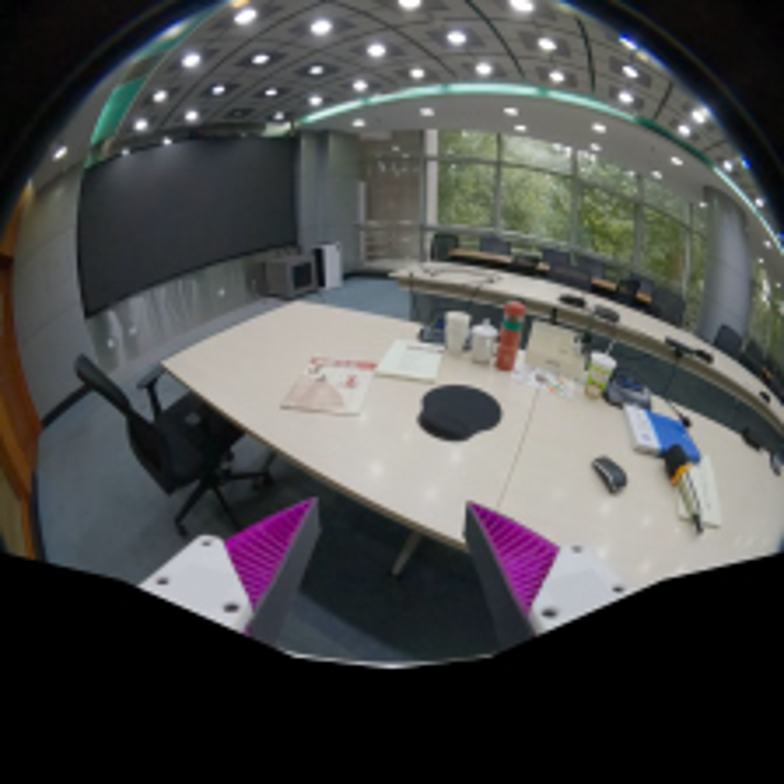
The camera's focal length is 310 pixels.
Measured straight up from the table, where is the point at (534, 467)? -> 0.0 centimeters
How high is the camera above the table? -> 45.2 centimeters
